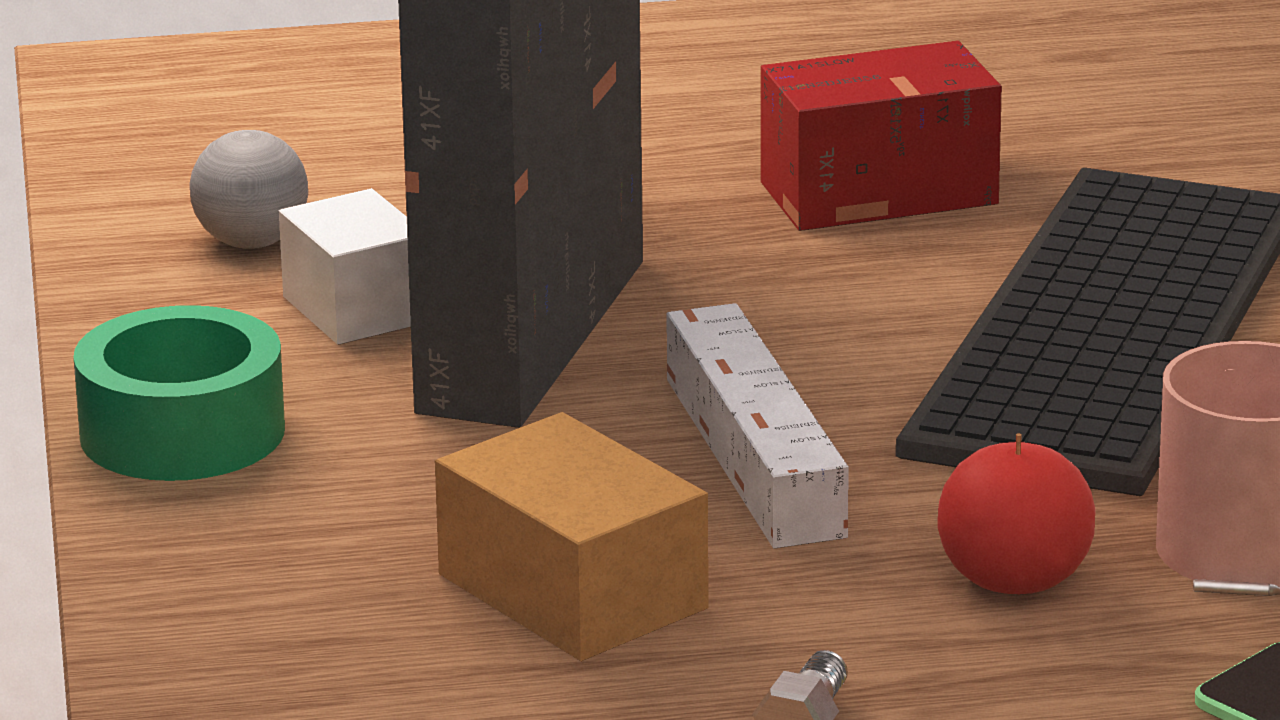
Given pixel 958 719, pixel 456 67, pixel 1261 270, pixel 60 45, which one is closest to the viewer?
pixel 958 719

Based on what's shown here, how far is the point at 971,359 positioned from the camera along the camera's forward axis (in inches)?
93.57

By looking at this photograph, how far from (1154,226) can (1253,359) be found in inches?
12.16

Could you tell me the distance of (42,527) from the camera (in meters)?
3.64

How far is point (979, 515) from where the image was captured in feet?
7.05

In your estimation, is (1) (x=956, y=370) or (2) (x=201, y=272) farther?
(2) (x=201, y=272)

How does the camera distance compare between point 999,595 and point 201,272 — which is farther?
point 201,272

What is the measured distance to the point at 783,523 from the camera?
7.296ft

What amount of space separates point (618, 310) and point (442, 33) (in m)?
0.27

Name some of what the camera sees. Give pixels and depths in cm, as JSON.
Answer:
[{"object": "ball", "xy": [246, 187], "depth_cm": 251.0}, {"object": "keyboard", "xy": [1100, 324], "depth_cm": 241.9}]

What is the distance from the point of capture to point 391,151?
2.67 m

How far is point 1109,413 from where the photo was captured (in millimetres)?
2319

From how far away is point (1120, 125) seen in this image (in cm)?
269.3

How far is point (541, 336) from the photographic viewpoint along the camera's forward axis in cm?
236.3

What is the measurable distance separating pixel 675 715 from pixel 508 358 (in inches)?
12.08

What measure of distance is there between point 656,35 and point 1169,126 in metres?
0.34

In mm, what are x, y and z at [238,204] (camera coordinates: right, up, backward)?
(-223, 86, -2512)

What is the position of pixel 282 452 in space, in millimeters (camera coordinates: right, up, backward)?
(-184, -48, -2328)
